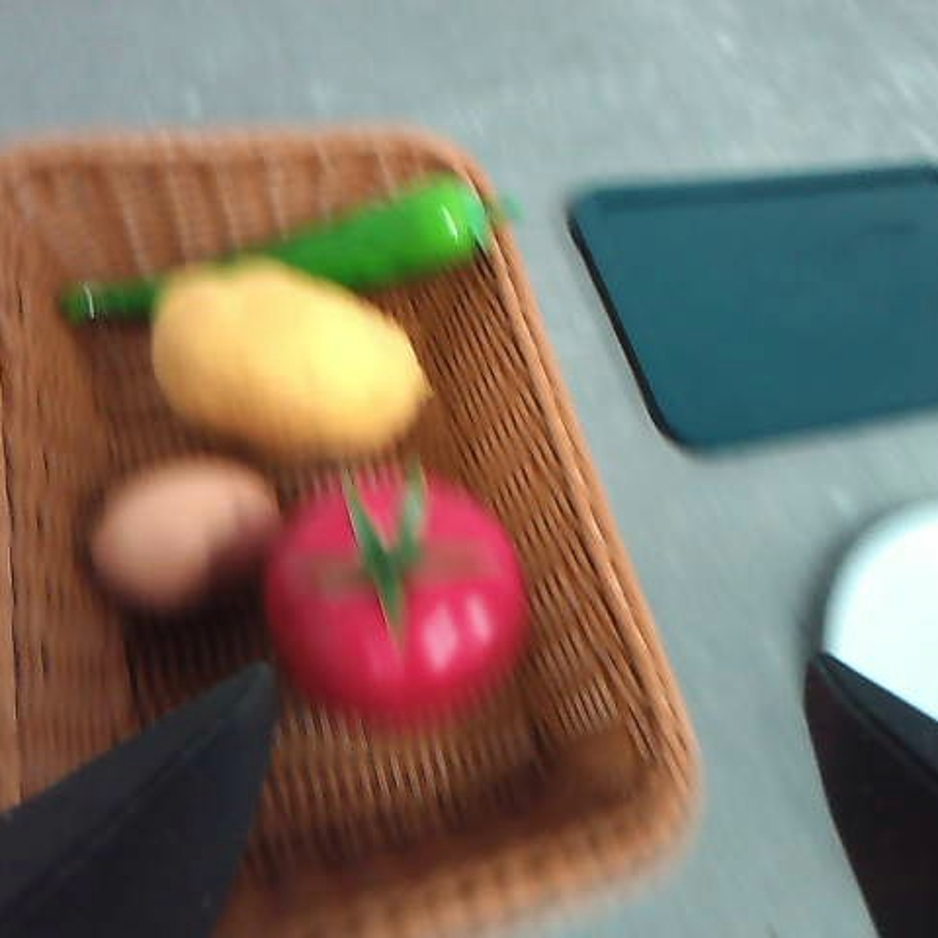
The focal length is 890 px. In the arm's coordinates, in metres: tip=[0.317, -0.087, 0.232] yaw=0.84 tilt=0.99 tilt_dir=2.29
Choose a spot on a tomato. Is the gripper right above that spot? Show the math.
Tomato: at (397, 602)
Spot straight below the gripper: (450, 892)
Error right in the image ≈ -0.023 m
Error up in the image ≈ 0.073 m
Image right, in the arm's axes = (cos(yaw), sin(yaw)) = (cos(0.84), sin(0.84)) = (0.667, 0.745)
Image up, in the arm's axes = (-sin(yaw), cos(yaw)) = (-0.745, 0.667)
Move = error right * image right + error up * image up = -0.023 * (0.667, 0.745) + 0.073 * (-0.745, 0.667) = (-0.070, 0.032) m
Goal = tip + move = (0.317, -0.087) + (-0.070, 0.032) = (0.247, -0.055) m
Length of the move = sqrt((-0.070)^2 + 0.032^2) = 0.077 m
Lined up (within 0.02 m)? 0.077 >= 0.02, so no
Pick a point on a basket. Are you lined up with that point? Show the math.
Basket: at (20, 491)
Spot straight below the gripper: (450, 892)
Error right in the image ≈ -0.141 m
Error up in the image ≈ 0.109 m
Image right, in the arm's axes = (cos(yaw), sin(yaw)) = (cos(0.84), sin(0.84)) = (0.667, 0.745)
Image up, in the arm's axes = (-sin(yaw), cos(yaw)) = (-0.745, 0.667)
Move = error right * image right + error up * image up = -0.141 * (0.667, 0.745) + 0.109 * (-0.745, 0.667) = (-0.175, -0.032) m
Goal = tip + move = (0.317, -0.087) + (-0.175, -0.032) = (0.142, -0.119) m
Length of the move = sqrt((-0.175)^2 + (-0.032)^2) = 0.178 m
Lined up (within 0.02 m)? 0.178 >= 0.02, so no
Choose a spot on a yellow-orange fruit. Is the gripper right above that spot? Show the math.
Yellow-orange fruit: at (288, 364)
Spot straight below the gripper: (450, 892)
Error right in the image ≈ -0.069 m
Error up in the image ≈ 0.162 m
Image right, in the arm's axes = (cos(yaw), sin(yaw)) = (cos(0.84), sin(0.84)) = (0.667, 0.745)
Image up, in the arm's axes = (-sin(yaw), cos(yaw)) = (-0.745, 0.667)
Move = error right * image right + error up * image up = -0.069 * (0.667, 0.745) + 0.162 * (-0.745, 0.667) = (-0.167, 0.057) m
Goal = tip + move = (0.317, -0.087) + (-0.167, 0.057) = (0.150, -0.030) m
Length of the move = sqrt((-0.167)^2 + 0.057^2) = 0.176 m
Lined up (within 0.02 m)? 0.176 >= 0.02, so no
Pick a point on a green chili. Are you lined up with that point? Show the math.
Green chili: at (362, 241)
Spot straight below the gripper: (450, 892)
Error right in the image ≈ -0.051 m
Error up in the image ≈ 0.235 m
Image right, in the arm's axes = (cos(yaw), sin(yaw)) = (cos(0.84), sin(0.84)) = (0.667, 0.745)
Image up, in the arm's axes = (-sin(yaw), cos(yaw)) = (-0.745, 0.667)
Move = error right * image right + error up * image up = -0.051 * (0.667, 0.745) + 0.235 * (-0.745, 0.667) = (-0.209, 0.119) m
Goal = tip + move = (0.317, -0.087) + (-0.209, 0.119) = (0.108, 0.032) m
Length of the move = sqrt((-0.209)^2 + 0.119^2) = 0.241 m
Lined up (within 0.02 m)? 0.241 >= 0.02, so no
